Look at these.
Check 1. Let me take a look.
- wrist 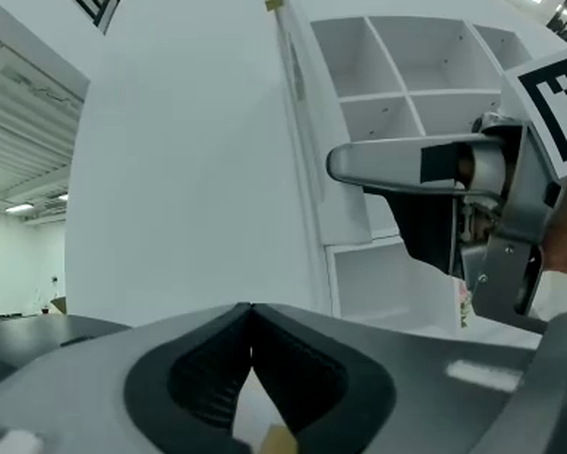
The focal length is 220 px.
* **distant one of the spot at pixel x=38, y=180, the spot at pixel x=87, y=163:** spot at pixel x=38, y=180
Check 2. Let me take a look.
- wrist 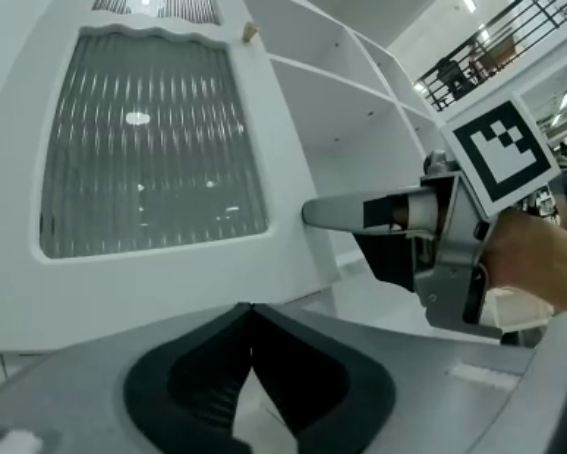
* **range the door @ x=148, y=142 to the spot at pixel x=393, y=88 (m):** 0.874
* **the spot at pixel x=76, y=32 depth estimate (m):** 0.111
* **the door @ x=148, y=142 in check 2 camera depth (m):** 0.151
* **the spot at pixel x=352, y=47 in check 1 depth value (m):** 0.606
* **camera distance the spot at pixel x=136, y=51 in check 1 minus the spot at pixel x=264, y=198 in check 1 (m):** 0.118
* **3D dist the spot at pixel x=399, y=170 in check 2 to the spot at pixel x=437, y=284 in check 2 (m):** 0.433
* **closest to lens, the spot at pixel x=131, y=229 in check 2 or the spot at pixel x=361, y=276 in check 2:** spot at pixel x=131, y=229 in check 2
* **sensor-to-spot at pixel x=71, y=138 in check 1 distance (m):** 1.528
